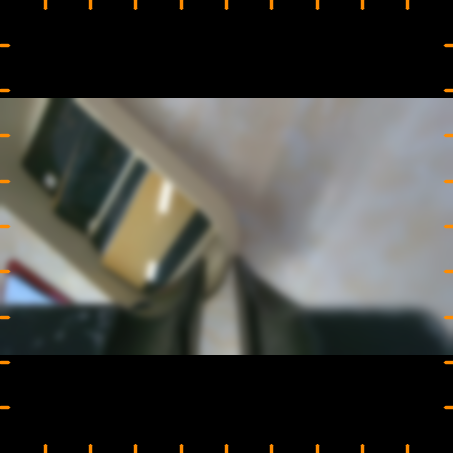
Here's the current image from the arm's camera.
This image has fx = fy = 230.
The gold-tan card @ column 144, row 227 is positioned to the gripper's left.
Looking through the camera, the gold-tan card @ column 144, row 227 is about 6.7 inches away.
